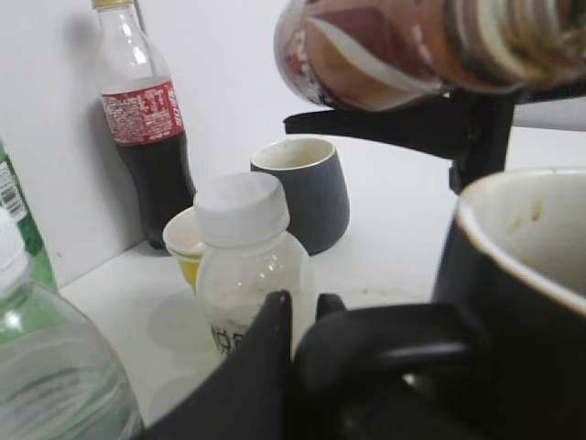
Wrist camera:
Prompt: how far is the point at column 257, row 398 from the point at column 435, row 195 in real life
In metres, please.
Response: 0.420 metres

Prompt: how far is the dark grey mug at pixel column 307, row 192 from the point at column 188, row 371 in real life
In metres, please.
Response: 0.163 metres

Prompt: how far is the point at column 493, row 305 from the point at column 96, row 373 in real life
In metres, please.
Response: 0.132 metres

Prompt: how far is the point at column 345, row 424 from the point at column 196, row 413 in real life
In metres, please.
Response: 0.022 metres

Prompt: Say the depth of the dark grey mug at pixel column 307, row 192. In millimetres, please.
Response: 372 millimetres

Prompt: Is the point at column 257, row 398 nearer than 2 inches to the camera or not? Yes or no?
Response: no

